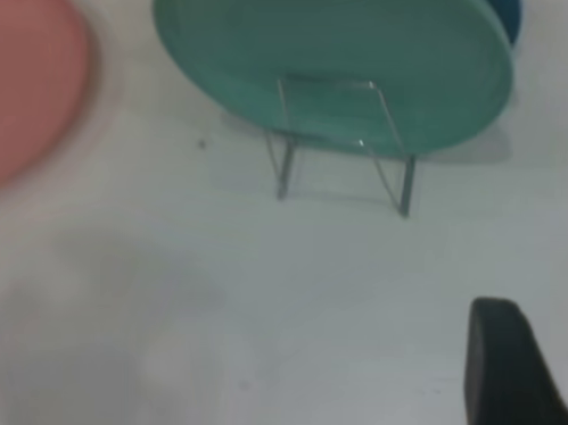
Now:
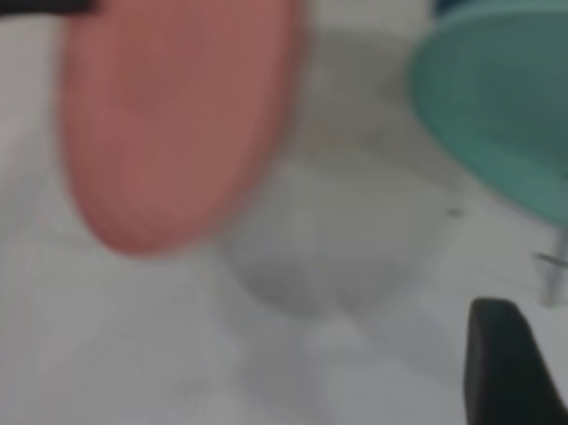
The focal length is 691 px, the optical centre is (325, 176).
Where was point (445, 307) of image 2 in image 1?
[201, 217]
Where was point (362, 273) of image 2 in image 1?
[124, 203]
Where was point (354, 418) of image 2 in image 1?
[131, 325]
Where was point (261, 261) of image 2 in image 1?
[20, 212]
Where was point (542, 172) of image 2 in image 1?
[266, 85]
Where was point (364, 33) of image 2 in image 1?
[100, 0]
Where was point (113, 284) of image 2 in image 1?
out of view
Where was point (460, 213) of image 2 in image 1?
[205, 140]
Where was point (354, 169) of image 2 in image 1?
[105, 117]
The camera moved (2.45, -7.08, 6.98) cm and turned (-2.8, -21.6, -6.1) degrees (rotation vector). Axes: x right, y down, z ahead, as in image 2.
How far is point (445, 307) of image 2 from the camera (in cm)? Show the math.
Match in image 1: (201, 217)
Lens distortion: small
With the camera's turn undone = (201, 217) rotated by (2.8, 21.6, 6.1) degrees = (462, 184)
Disparity in y = 184 - 307 = -123 px
Pixels from centre = 184 - 176 = 8 px
Depth = (focal length * move down - pixels from centre * move ahead) / disparity = (691 * (-7.08) - 8 * 6.98) / (-123) = (-4892.28 - 55.84) / (-123) = -4948.12 / (-123) = 40.2 cm
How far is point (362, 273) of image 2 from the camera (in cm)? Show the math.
Match in image 1: (124, 203)
Lens distortion: small
With the camera's turn undone = (124, 203) rotated by (2.8, 21.6, 6.1) degrees = (390, 161)
Disparity in y = 161 - 273 = -112 px
Pixels from centre = 161 - 176 = -15 px
Depth = (focal length * move down - pixels from centre * move ahead) / disparity = (691 * (-7.08) - (-15) * 6.98) / (-112) = (-4892.28 - (-104.7)) / (-112) = -4787.58 / (-112) = 42.7 cm
